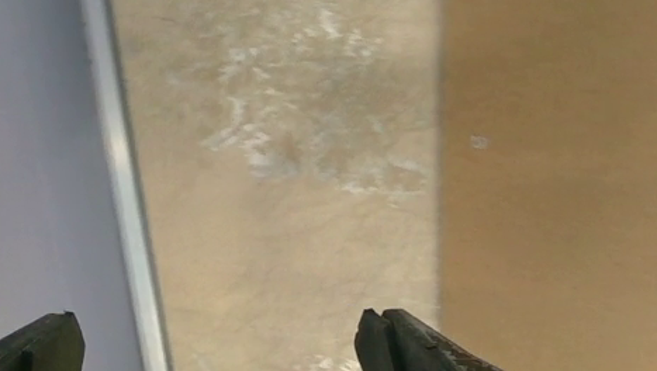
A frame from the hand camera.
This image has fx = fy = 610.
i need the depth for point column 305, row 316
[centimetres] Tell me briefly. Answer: Point column 305, row 316 is at a depth of 25.6 cm.
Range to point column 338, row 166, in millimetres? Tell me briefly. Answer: Measured from the camera, point column 338, row 166 is 241 mm away.
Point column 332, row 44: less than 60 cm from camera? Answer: yes
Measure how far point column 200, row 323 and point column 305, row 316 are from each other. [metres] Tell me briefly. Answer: The distance from point column 200, row 323 to point column 305, row 316 is 0.050 m.
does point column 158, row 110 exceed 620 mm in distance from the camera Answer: no
